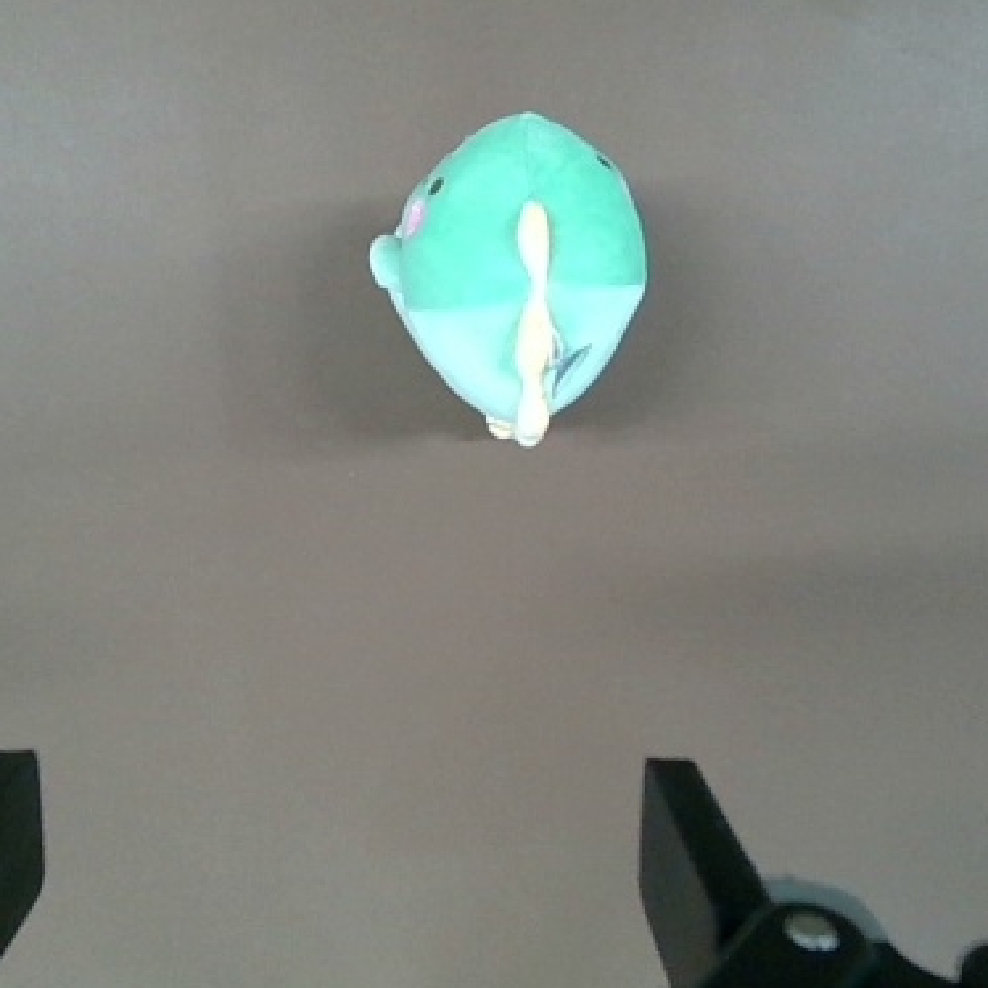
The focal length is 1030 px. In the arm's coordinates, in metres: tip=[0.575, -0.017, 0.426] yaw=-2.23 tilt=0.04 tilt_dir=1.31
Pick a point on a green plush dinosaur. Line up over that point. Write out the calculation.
Green plush dinosaur: at (508, 268)
Spot straight below the gripper: (418, 418)
Error right in the image ≈ 0.040 m
Error up in the image ≈ 0.083 m
Image right, in the arm's axes = (cos(yaw), sin(yaw)) = (cos(-2.23), sin(-2.23)) = (-0.612, -0.790)
Image up, in the arm's axes = (-sin(yaw), cos(yaw)) = (0.790, -0.612)
Move = error right * image right + error up * image up = 0.040 * (-0.612, -0.790) + 0.083 * (0.790, -0.612) = (0.041, -0.082) m
Goal = tip + move = (0.575, -0.017) + (0.041, -0.082) = (0.616, -0.099) m
Length of the move = sqrt(0.041^2 + (-0.082)^2) = 0.092 m
Lined up before the move (within 0.02 m)? 0.092 >= 0.02, so no
